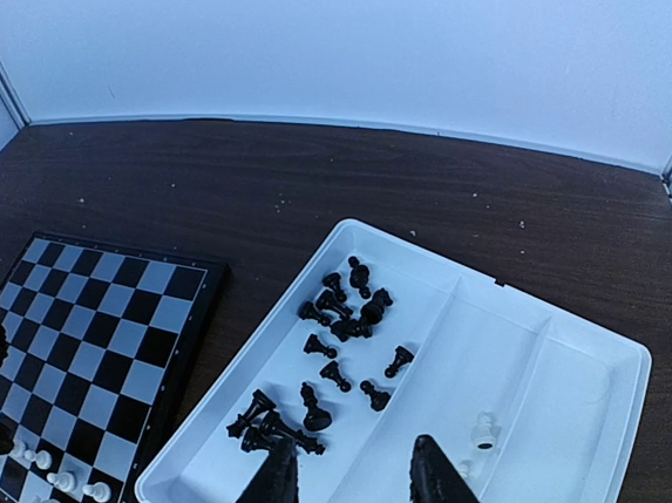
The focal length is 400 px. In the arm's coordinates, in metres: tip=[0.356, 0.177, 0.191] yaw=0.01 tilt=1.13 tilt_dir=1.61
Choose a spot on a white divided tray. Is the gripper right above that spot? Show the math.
White divided tray: pixel (558, 380)
Spot straight below the gripper: (372, 499)
Gap right in the picture ≈ 0.149 m
Gap up in the picture ≈ 0.075 m
Picture right, in the arm's axes = (cos(yaw), sin(yaw)) = (cos(0.01), sin(0.01)) = (1.000, 0.010)
Picture up, in the arm's axes = (-sin(yaw), cos(yaw)) = (-0.010, 1.000)
Move = gap right · picture right + gap up · picture up = 0.149 · (1.000, 0.010) + 0.075 · (-0.010, 1.000) = (0.148, 0.076) m
New position = tip + move = (0.356, 0.177) + (0.148, 0.076) = (0.504, 0.253) m
Length of the move = √(0.148² + 0.076²) = 0.166 m
Lined up (within 0.02 m)? 0.166 ≥ 0.02, so no
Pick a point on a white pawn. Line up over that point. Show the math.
White pawn: pixel (100, 490)
Spot straight below the gripper: (372, 499)
Gap right in the picture ≈ -0.189 m
Gap up in the picture ≈ -0.016 m, ignoring height (the point only appears above the landing spot because of the viewpoint)
Picture right, in the arm's axes = (cos(yaw), sin(yaw)) = (cos(0.01), sin(0.01)) = (1.000, 0.010)
Picture up, in the arm's axes = (-sin(yaw), cos(yaw)) = (-0.010, 1.000)
Move = gap right · picture right + gap up · picture up = -0.189 · (1.000, 0.010) + (-0.016) · (-0.010, 1.000) = (-0.189, -0.018) m
New position = tip + move = (0.356, 0.177) + (-0.189, -0.018) = (0.167, 0.159) m
Length of the move = √((-0.189)² + (-0.018)²) = 0.190 m
Already lined up (within 0.02 m)? 0.190 ≥ 0.02, so no
